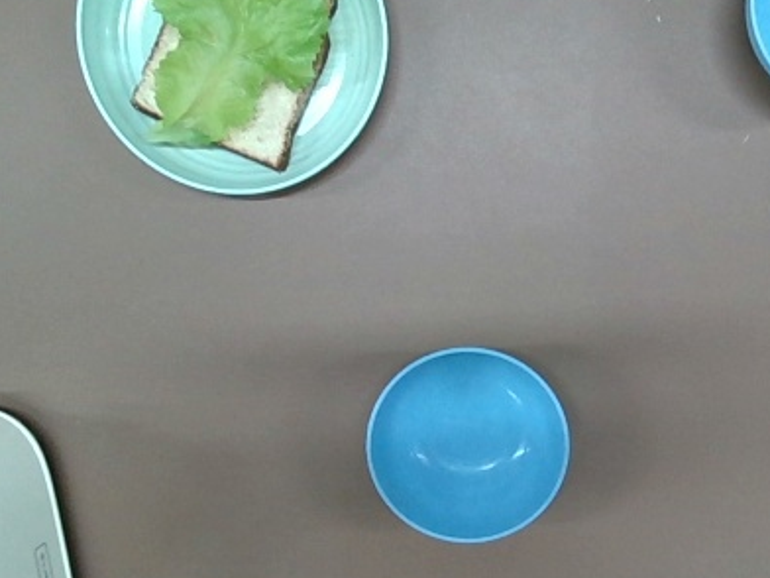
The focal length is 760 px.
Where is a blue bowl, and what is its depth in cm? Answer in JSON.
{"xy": [470, 453], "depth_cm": 54.9}
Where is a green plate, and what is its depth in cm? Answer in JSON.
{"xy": [116, 20], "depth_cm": 49.8}
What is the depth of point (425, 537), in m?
0.570
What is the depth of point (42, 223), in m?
0.529
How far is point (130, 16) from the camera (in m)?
0.500
